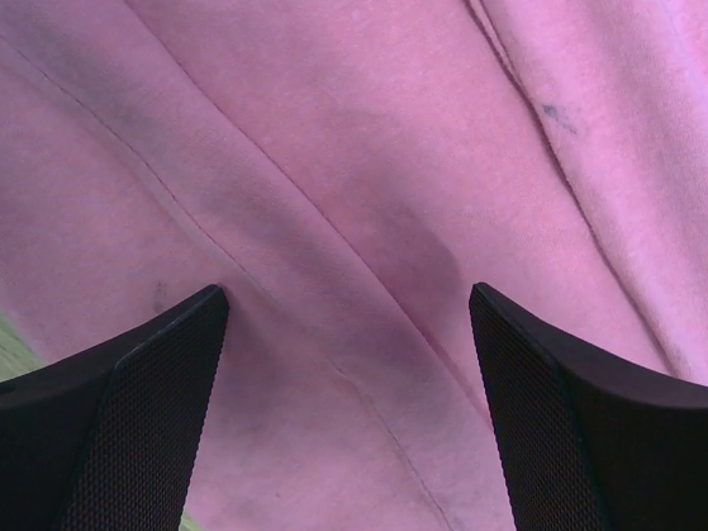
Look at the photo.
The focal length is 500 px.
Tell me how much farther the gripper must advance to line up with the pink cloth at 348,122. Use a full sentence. The axial distance from the jaws to the pink cloth at 348,122 is 1.3 in.
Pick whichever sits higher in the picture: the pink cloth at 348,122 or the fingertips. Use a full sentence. The pink cloth at 348,122 is higher in the picture.
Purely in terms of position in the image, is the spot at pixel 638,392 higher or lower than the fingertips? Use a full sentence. In the image, the spot at pixel 638,392 appears lower than the fingertips.
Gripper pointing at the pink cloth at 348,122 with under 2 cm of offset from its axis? no
